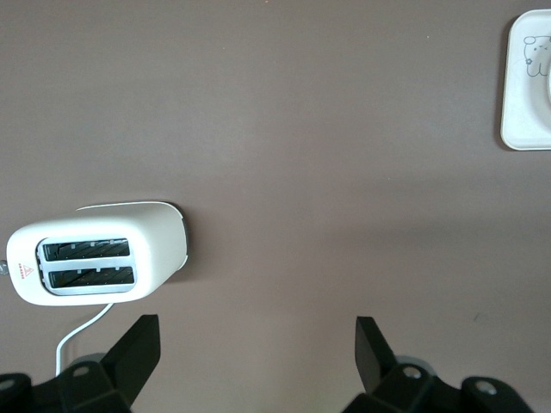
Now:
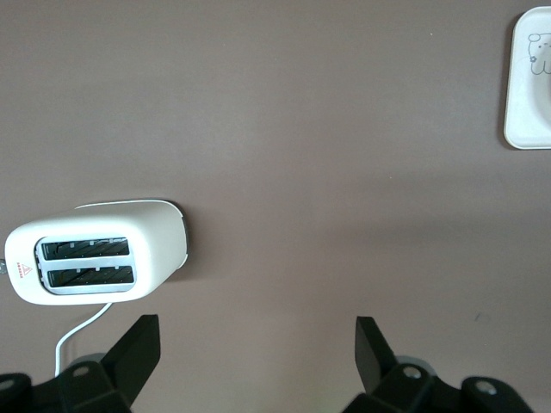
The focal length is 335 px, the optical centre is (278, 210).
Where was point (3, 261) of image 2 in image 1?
[4, 262]
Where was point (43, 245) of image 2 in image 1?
[44, 246]
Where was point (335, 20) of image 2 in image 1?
[333, 23]
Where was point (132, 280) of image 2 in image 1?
[132, 281]
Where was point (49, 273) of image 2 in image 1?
[50, 274]
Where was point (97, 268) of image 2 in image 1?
[98, 269]
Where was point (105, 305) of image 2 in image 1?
[106, 305]
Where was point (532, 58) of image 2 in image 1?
[528, 60]
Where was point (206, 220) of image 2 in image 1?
[206, 222]
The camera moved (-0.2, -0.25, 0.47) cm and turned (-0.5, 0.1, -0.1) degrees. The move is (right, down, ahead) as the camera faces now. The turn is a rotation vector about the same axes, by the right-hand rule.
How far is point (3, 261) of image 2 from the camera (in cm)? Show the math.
Match in image 1: (4, 262)
Lens distortion: small
With the camera's turn undone = (4, 262) rotated by (0.5, -0.1, 0.1) degrees = (3, 259)
Parallax in y = 259 - 261 = -2 px, too small to triangulate
Estimated depth ≈ 62.5 cm
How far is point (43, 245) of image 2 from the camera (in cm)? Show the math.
Match in image 1: (44, 246)
Lens distortion: small
With the camera's turn undone = (44, 246) rotated by (0.5, -0.1, 0.1) degrees = (43, 243)
Parallax in y = 243 - 245 = -2 px, too small to triangulate
Estimated depth ≈ 46.9 cm
